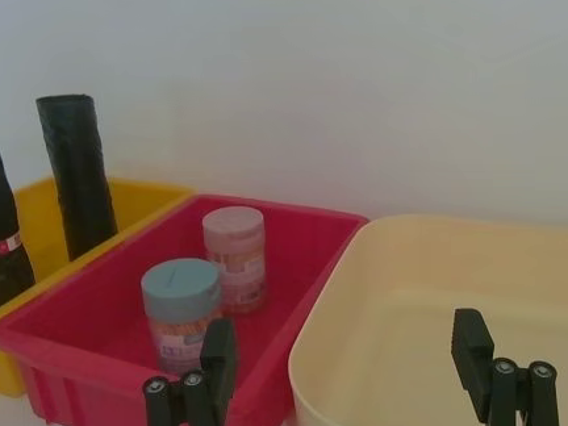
Looking at this photo, is the spot at (200, 304) or the spot at (103, 387) farther from where the picture was taken?
A. the spot at (103, 387)
B. the spot at (200, 304)

B. the spot at (200, 304)

What's the straight distance from the spot at (103, 387) over to the spot at (443, 406)?
A. 10.0 cm
B. 21.3 cm

B. 21.3 cm

Which has the larger depth value, the spot at (283, 284) or the spot at (178, 284)?
A. the spot at (178, 284)
B. the spot at (283, 284)

B. the spot at (283, 284)

